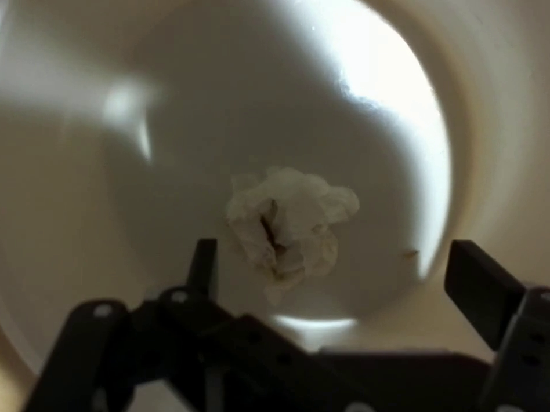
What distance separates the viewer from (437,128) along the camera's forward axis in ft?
0.689

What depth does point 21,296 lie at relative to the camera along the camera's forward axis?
5.15 inches

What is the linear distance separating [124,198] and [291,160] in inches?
3.31

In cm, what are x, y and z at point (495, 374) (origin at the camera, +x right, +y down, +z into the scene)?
(4.0, 3.1, 8.0)

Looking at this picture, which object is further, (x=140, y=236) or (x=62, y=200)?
(x=140, y=236)

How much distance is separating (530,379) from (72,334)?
0.311 feet

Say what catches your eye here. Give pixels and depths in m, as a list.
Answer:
- crumpled whitish paper (298, 212): 0.173 m

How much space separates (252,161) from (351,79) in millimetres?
61

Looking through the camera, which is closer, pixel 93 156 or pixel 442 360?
pixel 442 360

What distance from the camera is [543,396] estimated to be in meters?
0.075

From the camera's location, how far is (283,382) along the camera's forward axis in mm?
78

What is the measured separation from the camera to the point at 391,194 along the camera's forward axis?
0.707 feet

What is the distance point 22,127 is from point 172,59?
80mm

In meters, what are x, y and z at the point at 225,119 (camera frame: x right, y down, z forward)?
(-0.024, -0.041, 0.203)

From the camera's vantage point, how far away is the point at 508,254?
194 millimetres

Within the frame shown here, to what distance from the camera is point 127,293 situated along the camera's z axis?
19.5 cm

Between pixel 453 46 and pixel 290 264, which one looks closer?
pixel 290 264

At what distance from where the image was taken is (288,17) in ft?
0.639
